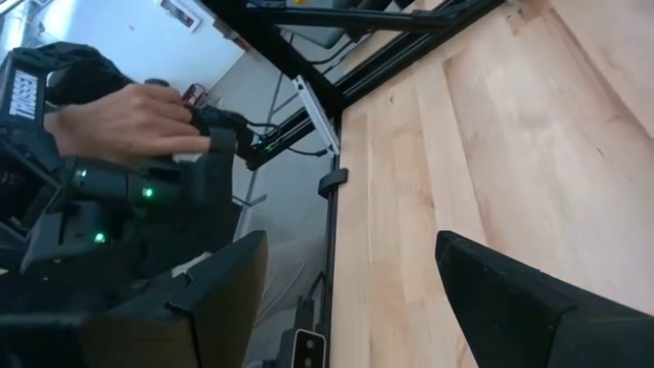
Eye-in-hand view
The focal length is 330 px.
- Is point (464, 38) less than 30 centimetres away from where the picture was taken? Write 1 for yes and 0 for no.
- 0
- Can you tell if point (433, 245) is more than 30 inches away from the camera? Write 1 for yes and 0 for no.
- 0
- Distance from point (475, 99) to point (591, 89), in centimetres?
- About 12 centimetres.
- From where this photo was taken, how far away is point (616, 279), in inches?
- About 9 inches.
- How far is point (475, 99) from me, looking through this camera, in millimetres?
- About 402 millimetres.
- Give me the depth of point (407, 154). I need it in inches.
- About 17 inches.
